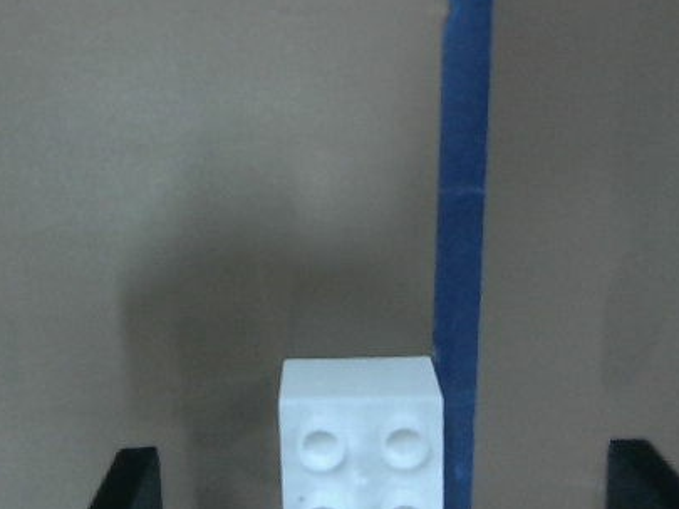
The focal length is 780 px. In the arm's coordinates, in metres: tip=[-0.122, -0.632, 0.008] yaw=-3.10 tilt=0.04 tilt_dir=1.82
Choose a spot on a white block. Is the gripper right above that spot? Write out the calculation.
White block: at (359, 417)
Going straight down, the gripper lands at: (378, 465)
Gap right in the image ≈ -0.004 m
Gap up in the image ≈ 0.014 m
Image right, in the arm's axes = (cos(yaw), sin(yaw)) = (cos(-3.10), sin(-3.10)) = (-0.999, -0.042)
Image up, in the arm's axes = (-sin(yaw), cos(yaw)) = (0.042, -0.999)
Move = gap right × image right + gap up × image up = -0.004 × (-0.999, -0.042) + 0.014 × (0.042, -0.999) = (0.005, -0.014) m
New position = tip + move = (-0.122, -0.632) + (0.005, -0.014) = (-0.117, -0.646) m
Length of the move = √(0.005² + (-0.014)²) = 0.015 m
Lined up (within 0.02 m)? 0.015 < 0.02, so yes
